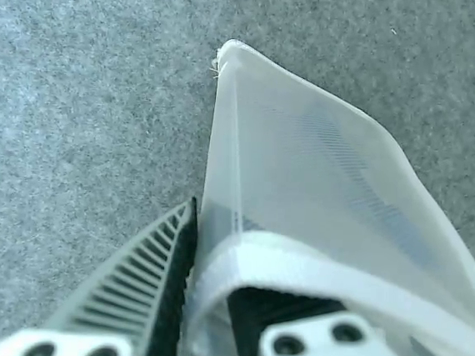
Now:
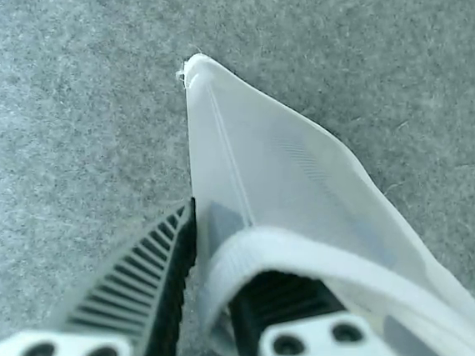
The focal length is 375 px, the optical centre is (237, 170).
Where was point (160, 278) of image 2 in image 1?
on the gripper
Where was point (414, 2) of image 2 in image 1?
out of view
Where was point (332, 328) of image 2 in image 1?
on the gripper
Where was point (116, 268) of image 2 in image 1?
on the gripper
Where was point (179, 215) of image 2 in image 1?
on the gripper
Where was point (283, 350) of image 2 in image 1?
on the gripper
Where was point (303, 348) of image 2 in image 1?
on the gripper
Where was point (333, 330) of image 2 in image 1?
on the gripper
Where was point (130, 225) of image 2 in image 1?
hidden
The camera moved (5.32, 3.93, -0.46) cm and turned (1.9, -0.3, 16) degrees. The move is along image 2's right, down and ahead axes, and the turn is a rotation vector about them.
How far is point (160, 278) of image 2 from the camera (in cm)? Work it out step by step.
Same point in image 1: it moves with the camera, so can't triangulate
Depth by eye: about 9.2 cm
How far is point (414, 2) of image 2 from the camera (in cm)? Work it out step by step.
Same point in image 1: out of view, so can't triangulate
Depth by eye: about 29.6 cm
